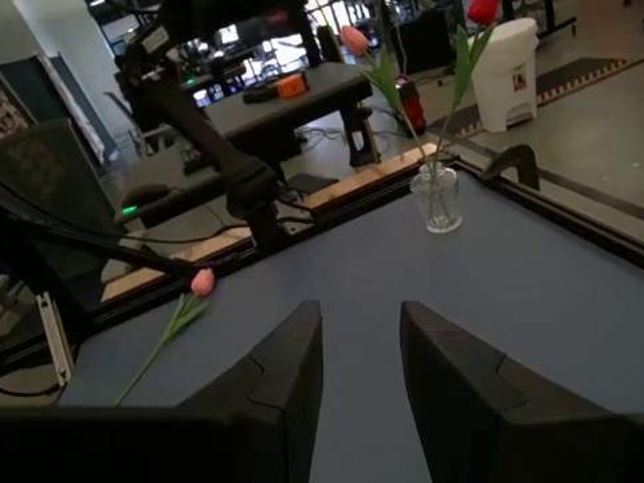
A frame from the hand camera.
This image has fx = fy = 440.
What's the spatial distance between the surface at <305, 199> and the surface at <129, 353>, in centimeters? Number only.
43.5
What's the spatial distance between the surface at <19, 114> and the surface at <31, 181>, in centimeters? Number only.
376.3
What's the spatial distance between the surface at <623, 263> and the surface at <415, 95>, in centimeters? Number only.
313.3
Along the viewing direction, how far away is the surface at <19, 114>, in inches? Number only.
173.3
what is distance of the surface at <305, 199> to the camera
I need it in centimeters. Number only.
89.6
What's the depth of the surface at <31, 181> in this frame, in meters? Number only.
1.470
